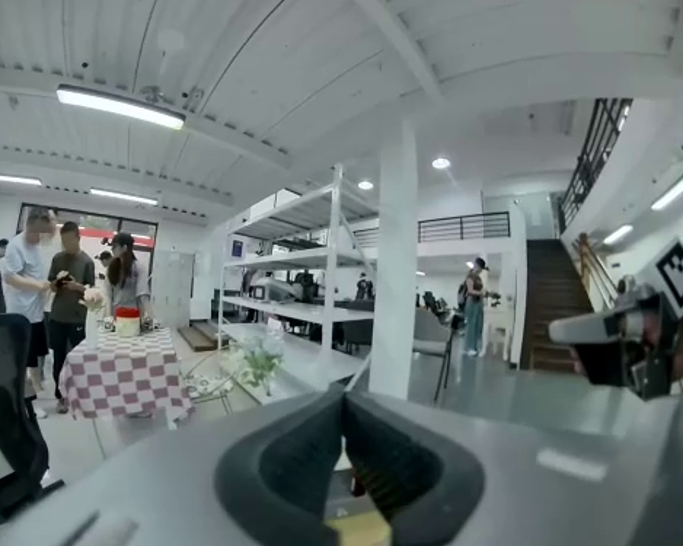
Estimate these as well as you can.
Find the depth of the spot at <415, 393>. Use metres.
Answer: ~1.793 m.
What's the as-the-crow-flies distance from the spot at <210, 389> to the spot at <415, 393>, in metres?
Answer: ~1.689 m.
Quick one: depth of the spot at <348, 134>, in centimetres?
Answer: ~198.4 cm.
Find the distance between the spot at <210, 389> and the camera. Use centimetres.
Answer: ~121.5 cm.
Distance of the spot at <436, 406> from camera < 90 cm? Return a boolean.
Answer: False
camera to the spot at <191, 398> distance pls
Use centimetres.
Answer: ~102.9 cm.
